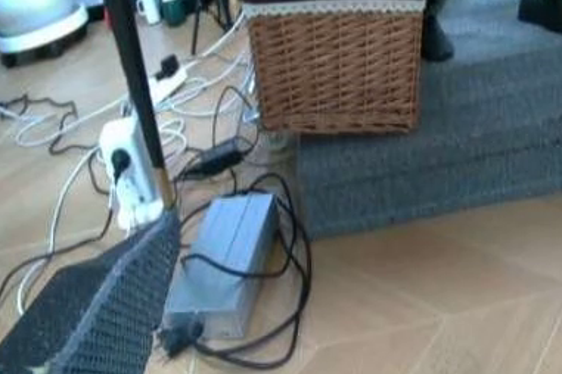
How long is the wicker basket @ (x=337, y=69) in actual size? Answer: Around 28.7 centimetres
